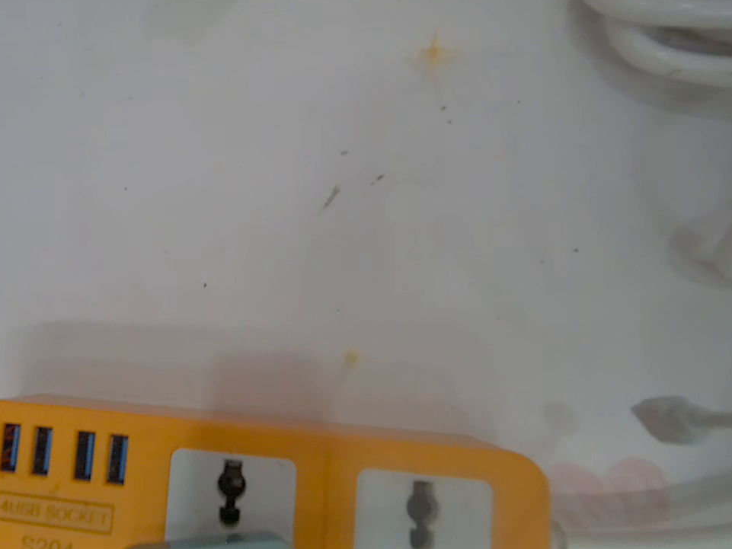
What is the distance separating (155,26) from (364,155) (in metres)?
0.09

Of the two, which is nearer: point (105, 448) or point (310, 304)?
point (105, 448)

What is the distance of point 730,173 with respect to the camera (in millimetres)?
205

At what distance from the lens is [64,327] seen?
0.507ft

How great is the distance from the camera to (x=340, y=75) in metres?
0.19

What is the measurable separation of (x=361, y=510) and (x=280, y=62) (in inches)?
5.51

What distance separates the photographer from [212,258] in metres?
0.17

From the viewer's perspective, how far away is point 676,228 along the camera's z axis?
0.20 meters

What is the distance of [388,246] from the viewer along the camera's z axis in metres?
0.18

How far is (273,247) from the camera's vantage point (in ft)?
0.57

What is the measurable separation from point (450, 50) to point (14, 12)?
160 mm

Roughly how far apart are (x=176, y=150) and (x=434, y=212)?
0.09m

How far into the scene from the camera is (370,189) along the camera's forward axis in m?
0.18

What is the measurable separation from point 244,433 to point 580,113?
0.15m

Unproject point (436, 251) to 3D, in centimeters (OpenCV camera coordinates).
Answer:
(2.1, -0.6, 18.4)

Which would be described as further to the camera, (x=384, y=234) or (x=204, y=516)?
(x=384, y=234)

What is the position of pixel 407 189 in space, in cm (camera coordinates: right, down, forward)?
(1.2, -2.6, 18.6)

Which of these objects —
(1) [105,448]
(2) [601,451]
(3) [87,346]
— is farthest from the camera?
(2) [601,451]

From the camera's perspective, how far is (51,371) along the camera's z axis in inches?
5.95

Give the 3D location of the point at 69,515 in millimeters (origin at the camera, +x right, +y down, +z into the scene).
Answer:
(-78, 61, 119)

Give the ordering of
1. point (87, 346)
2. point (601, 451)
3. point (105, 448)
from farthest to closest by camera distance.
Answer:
point (601, 451)
point (87, 346)
point (105, 448)

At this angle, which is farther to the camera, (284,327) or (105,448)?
(284,327)

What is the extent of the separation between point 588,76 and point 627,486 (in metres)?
0.12
